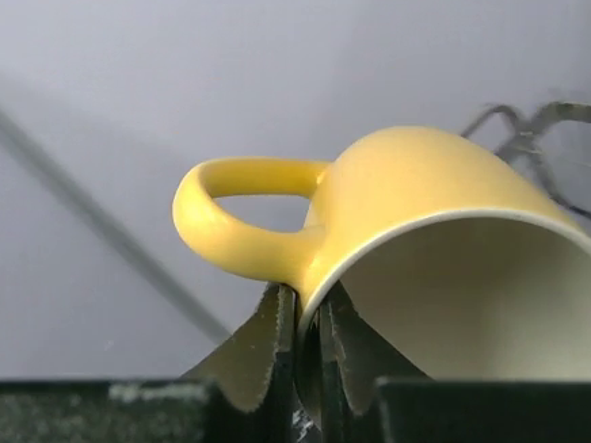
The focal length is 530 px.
how far away is the spot at pixel (494, 178) from the camera in this shot
Answer in millimeters. No need to be exact. Tell me briefly.
117 mm or so.

Tell me how far into the scene the spot at pixel (530, 325) sits, measured from the camera. Answer in millimeters. No need to be exact. Tell me briefly.
About 157 mm.

what is distance of the spot at pixel (584, 258) to the camera
Answer in millimeters. No need to be exact. Tell me briefly.
That's 128 mm.

Let me know the depth of the spot at pixel (113, 220). Answer in millimeters. No need to be exact. Tell me briefly.
About 1108 mm from the camera.

Depth estimate for the spot at pixel (240, 68), please. Answer in millimeters. No need to be exact. Tell me briefly.
Depth: 797 mm.

Can you see whether the spot at pixel (255, 394) or the spot at pixel (204, 300) is farther from the camera? Tell me briefly.
The spot at pixel (204, 300), it's more distant.

Give an estimate of the distance between the spot at pixel (494, 178) and the spot at pixel (584, 258). Answer in millimeters. No need to be exact. Tell me briefly.
About 35 mm, straight-line.

